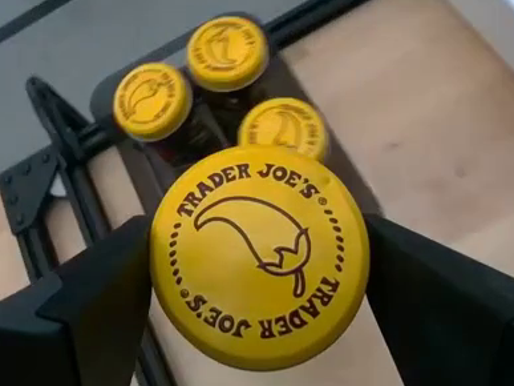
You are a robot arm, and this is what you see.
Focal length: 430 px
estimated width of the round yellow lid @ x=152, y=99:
5 cm
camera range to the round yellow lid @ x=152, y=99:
26 cm
